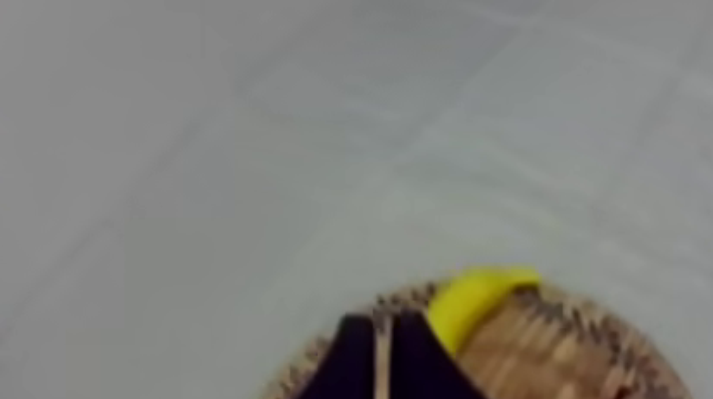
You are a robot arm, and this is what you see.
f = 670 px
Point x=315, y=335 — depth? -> 529 millimetres
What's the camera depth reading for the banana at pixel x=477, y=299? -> 468 millimetres
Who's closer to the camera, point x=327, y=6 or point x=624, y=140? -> point x=624, y=140
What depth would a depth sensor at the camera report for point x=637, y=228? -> 512 millimetres
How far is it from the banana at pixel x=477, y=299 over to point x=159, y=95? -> 400 millimetres
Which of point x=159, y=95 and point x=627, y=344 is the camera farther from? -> point x=159, y=95
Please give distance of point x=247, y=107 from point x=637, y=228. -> 436 millimetres
